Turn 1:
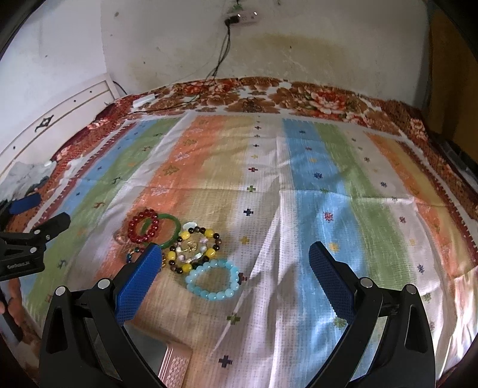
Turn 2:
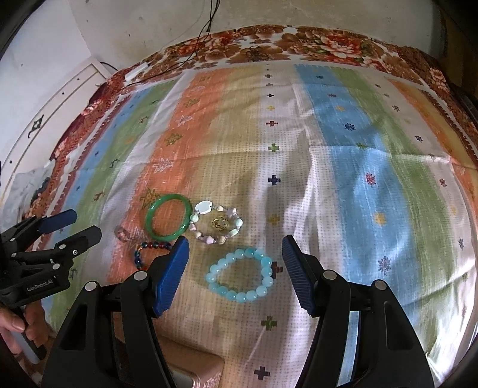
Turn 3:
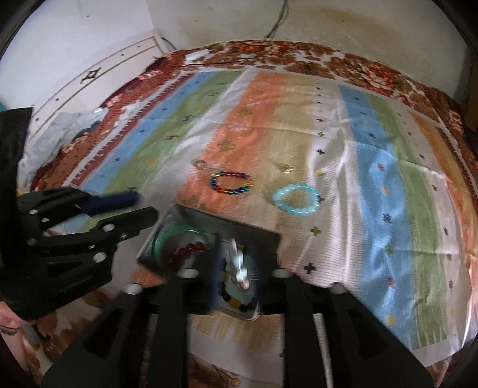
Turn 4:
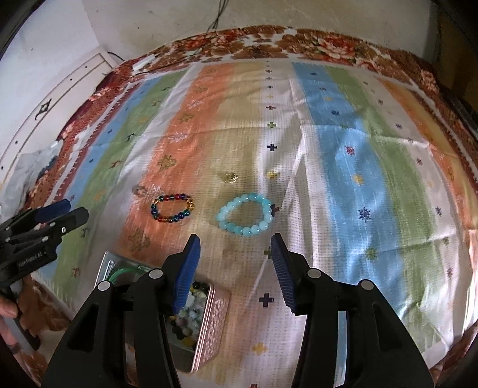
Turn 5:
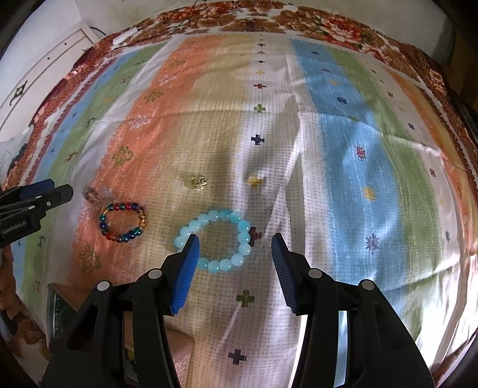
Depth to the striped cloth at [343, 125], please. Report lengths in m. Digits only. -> 0.212
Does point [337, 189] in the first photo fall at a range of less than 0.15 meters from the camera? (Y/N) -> N
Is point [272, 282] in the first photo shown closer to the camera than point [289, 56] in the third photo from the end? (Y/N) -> Y
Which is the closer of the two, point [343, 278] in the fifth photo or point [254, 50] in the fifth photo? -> point [343, 278] in the fifth photo
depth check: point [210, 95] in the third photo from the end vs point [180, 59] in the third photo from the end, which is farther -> point [180, 59] in the third photo from the end
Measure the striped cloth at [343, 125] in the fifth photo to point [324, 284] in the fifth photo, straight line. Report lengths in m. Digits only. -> 0.227
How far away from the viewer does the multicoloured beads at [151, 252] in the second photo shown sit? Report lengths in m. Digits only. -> 0.213
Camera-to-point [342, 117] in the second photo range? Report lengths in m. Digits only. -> 0.275
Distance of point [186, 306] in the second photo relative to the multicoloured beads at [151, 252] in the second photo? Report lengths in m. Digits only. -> 0.086
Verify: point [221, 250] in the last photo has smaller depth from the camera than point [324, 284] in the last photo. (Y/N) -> N
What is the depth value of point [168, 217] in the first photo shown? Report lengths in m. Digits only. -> 0.304
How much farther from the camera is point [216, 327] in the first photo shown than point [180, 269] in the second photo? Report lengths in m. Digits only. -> 0.075
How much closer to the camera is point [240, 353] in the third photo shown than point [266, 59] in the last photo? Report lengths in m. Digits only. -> 0.152
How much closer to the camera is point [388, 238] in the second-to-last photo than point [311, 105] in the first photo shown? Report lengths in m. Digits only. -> 0.505
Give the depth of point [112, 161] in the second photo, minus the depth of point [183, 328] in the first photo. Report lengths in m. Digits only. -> 0.167
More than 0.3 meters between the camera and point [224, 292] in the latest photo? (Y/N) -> N
